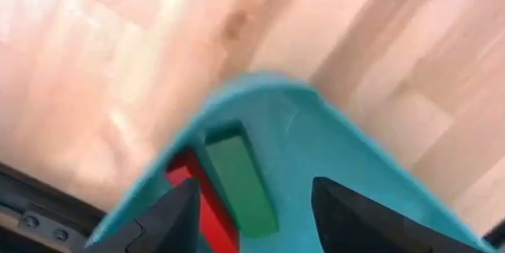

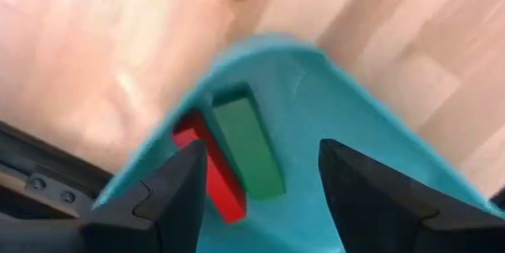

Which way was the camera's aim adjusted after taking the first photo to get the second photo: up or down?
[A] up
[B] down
[B]
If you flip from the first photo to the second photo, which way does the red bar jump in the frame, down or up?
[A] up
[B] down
[A]
